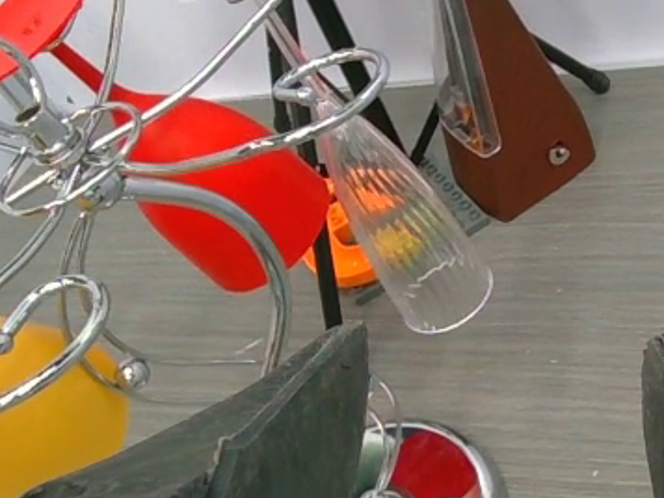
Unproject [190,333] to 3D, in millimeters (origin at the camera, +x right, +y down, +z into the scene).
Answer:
(-115, 72, 728)

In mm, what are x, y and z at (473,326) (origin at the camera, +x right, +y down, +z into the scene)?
(107, 58, 599)

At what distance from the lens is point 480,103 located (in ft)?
1.982

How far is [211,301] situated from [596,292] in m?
0.343

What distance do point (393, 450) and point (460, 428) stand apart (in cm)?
4.9

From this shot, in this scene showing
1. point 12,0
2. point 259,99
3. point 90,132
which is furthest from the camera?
point 259,99

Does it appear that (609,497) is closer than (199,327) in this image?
Yes

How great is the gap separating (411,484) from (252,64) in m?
0.582

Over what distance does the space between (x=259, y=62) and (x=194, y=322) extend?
0.344 metres

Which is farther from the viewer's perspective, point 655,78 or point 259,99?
point 259,99

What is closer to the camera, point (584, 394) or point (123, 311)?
point (584, 394)

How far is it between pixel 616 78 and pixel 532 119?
0.166m

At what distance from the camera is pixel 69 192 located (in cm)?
29.0

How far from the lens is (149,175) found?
1.097ft

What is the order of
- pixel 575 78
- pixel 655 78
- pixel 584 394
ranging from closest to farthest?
pixel 584 394, pixel 655 78, pixel 575 78

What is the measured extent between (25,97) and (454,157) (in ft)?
1.351

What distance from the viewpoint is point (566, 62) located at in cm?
69.8

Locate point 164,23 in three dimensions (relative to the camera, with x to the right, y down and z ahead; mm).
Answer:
(-177, -250, 952)

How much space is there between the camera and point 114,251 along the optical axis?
2.804ft

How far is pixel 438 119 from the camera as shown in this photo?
0.689 meters

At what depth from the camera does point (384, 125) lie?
0.680 metres

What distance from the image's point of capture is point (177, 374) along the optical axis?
69.9cm

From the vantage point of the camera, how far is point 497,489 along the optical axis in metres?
0.491
